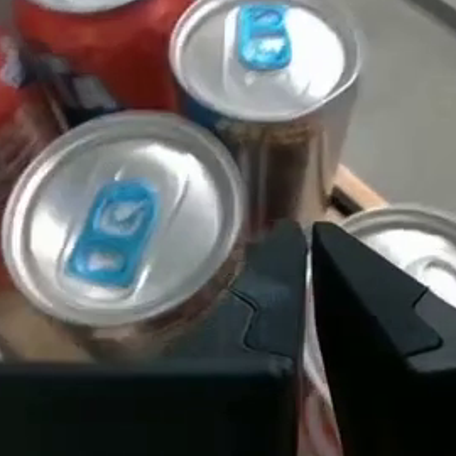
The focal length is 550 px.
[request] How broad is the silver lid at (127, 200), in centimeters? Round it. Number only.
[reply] 5
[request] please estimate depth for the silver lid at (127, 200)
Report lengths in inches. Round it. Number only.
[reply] 5
